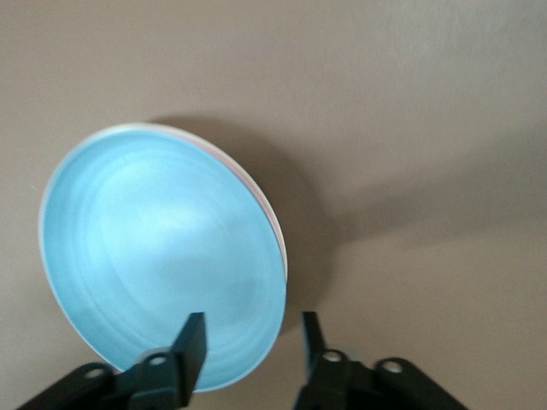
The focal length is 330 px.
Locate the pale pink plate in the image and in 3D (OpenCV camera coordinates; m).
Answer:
(263, 201), at (-0.007, -0.003, 0.204)

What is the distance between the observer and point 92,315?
0.829 feet

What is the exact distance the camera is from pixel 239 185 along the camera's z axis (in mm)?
207

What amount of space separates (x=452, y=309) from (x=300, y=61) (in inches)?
8.18

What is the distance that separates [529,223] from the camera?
21.5 centimetres

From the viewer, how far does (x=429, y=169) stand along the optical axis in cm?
21.7

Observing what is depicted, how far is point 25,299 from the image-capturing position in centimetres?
31.3

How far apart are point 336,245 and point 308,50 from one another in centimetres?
13.5

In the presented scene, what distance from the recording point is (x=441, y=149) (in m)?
0.212

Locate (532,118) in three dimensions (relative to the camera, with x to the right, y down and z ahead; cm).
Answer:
(15.4, -5.3, 19.7)

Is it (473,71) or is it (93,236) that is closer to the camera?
(473,71)

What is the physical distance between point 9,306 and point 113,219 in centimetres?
18.3

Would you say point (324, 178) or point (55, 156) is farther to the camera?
point (55, 156)

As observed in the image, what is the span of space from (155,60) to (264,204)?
0.414ft

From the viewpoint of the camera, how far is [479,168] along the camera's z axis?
21.1 centimetres

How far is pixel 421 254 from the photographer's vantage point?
23.6cm

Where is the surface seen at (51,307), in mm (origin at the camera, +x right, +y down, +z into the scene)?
(-211, 96, 309)

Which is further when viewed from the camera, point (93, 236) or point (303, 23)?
point (93, 236)
